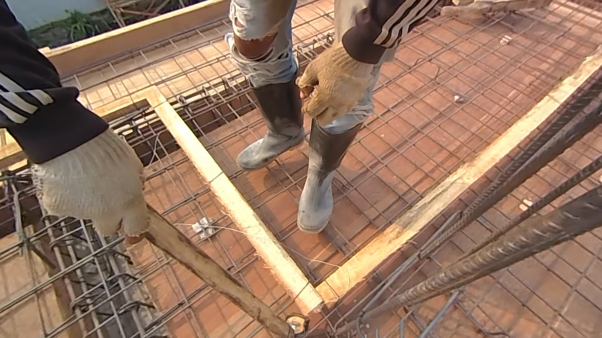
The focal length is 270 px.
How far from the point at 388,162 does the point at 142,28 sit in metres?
1.431

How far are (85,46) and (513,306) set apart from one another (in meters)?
2.033

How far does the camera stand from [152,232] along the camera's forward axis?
38.8 cm

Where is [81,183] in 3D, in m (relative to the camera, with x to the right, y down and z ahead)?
(-0.234, 0.015, 0.290)

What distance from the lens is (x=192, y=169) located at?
106.2cm

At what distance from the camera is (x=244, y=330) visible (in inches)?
29.40

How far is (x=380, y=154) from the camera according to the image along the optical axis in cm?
107.8

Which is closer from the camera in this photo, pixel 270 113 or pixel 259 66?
pixel 259 66

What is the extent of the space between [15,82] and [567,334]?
1273mm

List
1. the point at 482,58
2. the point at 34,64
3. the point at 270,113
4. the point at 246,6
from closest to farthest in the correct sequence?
the point at 34,64
the point at 246,6
the point at 270,113
the point at 482,58

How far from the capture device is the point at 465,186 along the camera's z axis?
89.8cm

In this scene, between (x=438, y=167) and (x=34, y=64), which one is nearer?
(x=34, y=64)

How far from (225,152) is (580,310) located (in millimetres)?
1288

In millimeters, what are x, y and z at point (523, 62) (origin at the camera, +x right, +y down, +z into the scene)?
(1228, -588, 1504)

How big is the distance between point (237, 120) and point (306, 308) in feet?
2.687

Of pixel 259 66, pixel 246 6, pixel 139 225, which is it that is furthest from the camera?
pixel 259 66

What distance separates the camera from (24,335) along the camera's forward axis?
2.373 feet

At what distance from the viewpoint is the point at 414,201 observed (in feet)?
3.067

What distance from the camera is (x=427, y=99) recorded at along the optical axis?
1288mm

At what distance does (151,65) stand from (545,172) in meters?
1.810

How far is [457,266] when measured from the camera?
21.0 cm

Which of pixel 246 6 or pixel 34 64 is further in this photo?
pixel 246 6

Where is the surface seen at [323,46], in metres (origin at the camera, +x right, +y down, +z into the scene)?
(0.122, -0.663, 1.473)
